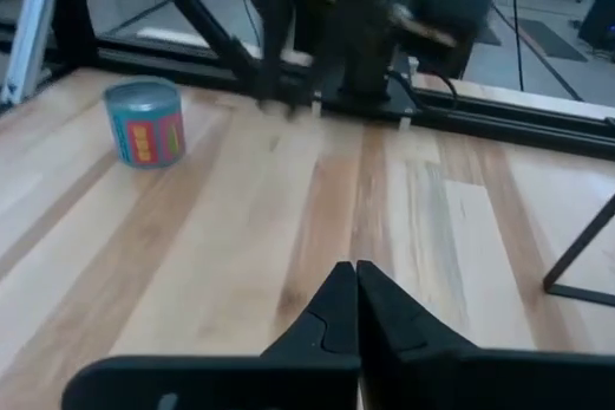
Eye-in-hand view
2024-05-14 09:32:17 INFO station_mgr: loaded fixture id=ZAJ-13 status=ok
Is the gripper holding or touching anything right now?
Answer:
Nothing is visibly held, and the gripper doesn't appear to be touching anything.
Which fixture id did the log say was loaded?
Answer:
The loaded fixture id is ZAJ-13.
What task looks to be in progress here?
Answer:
I can't tell the task from this one frame, though it could be reaching for something on the table.
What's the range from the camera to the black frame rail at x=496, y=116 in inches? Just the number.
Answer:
19.5
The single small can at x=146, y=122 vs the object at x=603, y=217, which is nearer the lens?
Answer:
object at x=603, y=217
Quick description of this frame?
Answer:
A wrist-camera view of a striped wooden tabletop with a teal and red can at the left, black frame rails along the back, and dark gripper fingers at the bottom.
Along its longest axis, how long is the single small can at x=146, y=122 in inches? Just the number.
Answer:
3.4
